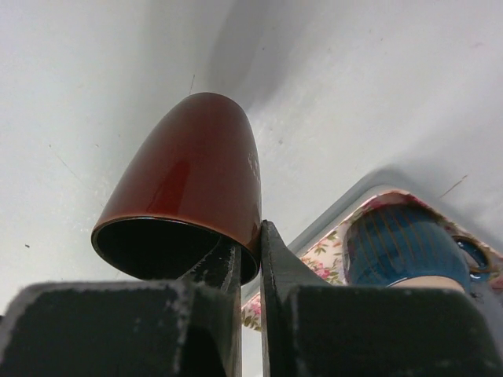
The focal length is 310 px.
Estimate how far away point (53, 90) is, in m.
0.188
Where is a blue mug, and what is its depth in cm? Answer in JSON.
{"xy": [397, 245], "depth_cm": 20.8}
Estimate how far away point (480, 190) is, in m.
0.233
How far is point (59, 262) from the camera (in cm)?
28.7
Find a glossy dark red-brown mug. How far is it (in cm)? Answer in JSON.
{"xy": [185, 194], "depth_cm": 10.6}
